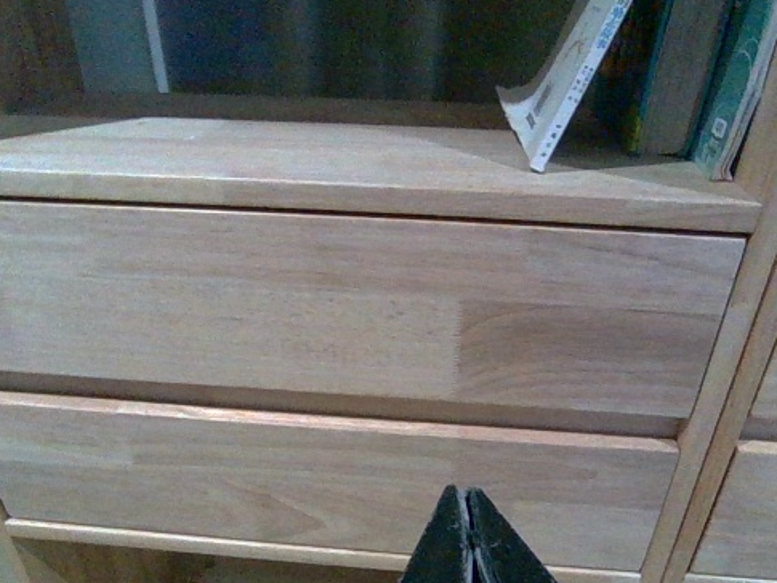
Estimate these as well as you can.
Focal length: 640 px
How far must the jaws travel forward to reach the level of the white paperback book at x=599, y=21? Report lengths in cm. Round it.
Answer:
36 centimetres
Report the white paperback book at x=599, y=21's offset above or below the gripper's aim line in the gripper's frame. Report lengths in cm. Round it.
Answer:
6 centimetres up
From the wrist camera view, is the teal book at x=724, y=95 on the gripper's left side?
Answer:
no
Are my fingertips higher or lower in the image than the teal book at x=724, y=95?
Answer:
lower
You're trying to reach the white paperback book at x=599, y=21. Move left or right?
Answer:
right
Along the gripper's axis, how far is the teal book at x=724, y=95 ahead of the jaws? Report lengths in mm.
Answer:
360 millimetres
